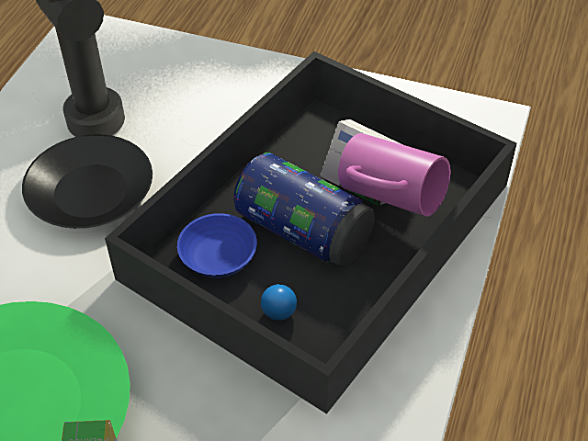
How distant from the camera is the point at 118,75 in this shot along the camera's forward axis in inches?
51.82

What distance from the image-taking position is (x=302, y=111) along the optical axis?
49.57 inches

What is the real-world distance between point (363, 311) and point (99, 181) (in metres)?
0.38

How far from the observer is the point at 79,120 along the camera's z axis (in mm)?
1205

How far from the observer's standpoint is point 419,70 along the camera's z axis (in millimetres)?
2564

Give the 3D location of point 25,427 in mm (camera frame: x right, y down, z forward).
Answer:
(-276, 212, 948)

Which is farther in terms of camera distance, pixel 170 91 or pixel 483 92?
pixel 483 92

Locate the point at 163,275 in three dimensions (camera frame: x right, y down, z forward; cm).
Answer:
(-14.0, 5.8, 98.8)

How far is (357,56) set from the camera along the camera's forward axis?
2606 millimetres

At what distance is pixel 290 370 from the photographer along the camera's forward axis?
946 millimetres

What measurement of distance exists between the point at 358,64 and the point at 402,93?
1.44m

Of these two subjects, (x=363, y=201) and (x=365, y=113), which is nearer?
(x=363, y=201)

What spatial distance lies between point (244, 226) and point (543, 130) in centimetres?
150.7

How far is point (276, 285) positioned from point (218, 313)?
86 mm

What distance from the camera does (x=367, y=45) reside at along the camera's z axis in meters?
2.64

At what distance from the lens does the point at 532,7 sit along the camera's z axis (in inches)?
108.17

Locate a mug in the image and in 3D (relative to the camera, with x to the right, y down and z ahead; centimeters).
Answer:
[394, 174], at (11.1, -5.1, 102.3)

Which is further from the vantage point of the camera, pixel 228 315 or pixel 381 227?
pixel 381 227

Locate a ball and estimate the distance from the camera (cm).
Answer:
[278, 302], 100.6 cm
